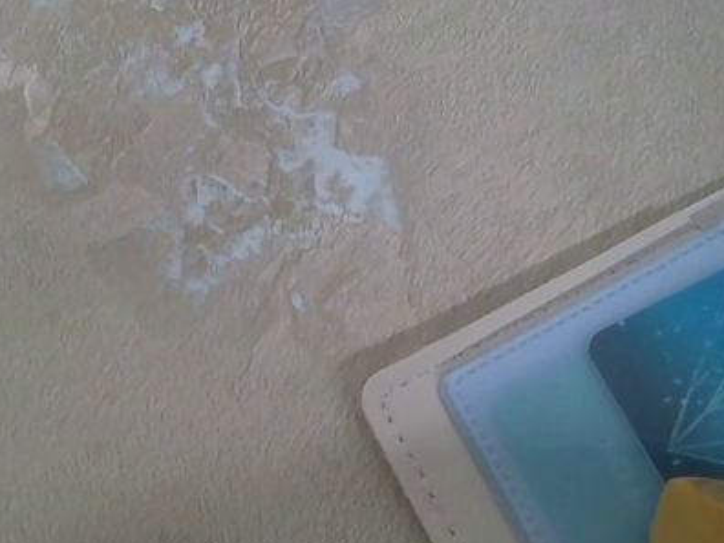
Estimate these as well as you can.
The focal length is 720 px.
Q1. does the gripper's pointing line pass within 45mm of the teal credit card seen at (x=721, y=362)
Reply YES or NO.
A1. NO

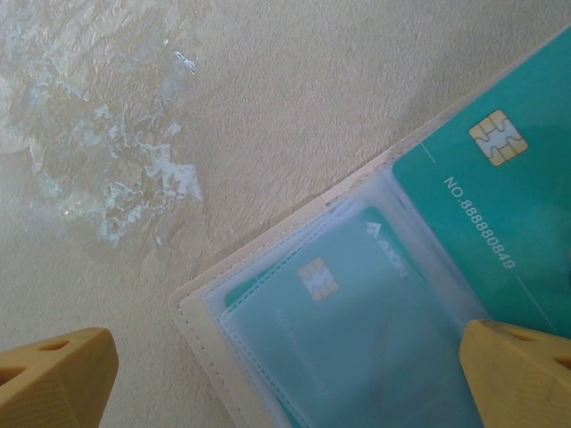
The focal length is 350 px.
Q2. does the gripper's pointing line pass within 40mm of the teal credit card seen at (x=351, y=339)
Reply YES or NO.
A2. YES

